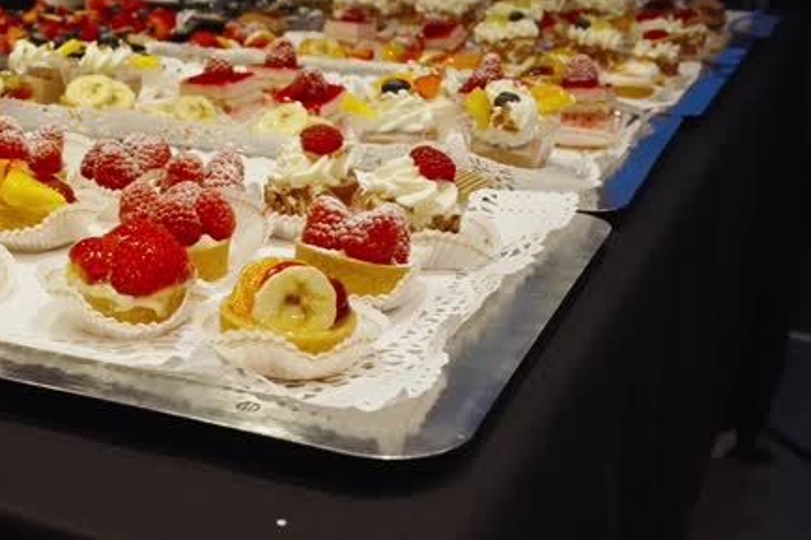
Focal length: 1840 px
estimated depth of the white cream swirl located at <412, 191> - 74.0 cm
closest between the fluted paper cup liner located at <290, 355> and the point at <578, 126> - the fluted paper cup liner located at <290, 355>
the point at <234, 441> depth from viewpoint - 54.1 cm
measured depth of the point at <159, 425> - 54.7 cm
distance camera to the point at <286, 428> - 53.7 cm
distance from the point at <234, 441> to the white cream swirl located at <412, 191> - 22.5 cm
